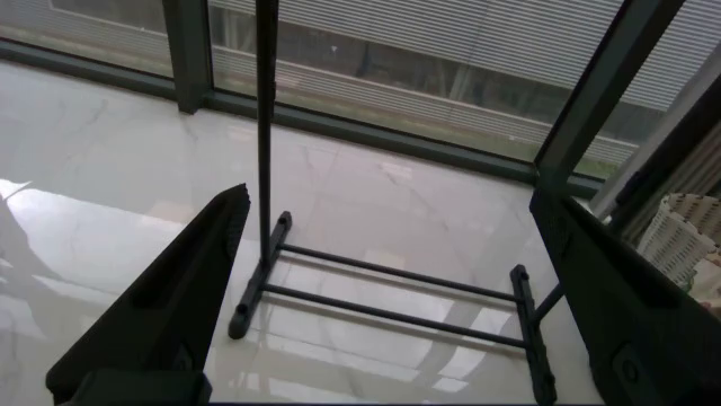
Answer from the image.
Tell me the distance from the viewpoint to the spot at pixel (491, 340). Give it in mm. 926 millimetres.
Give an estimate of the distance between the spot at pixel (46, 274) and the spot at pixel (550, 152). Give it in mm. 1696 millimetres.
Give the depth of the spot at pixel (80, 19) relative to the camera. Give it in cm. 149.4 centimetres.
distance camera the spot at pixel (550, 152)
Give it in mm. 1503 millimetres.
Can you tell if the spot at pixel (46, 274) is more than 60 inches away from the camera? No.
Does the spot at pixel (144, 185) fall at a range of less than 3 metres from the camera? Yes.
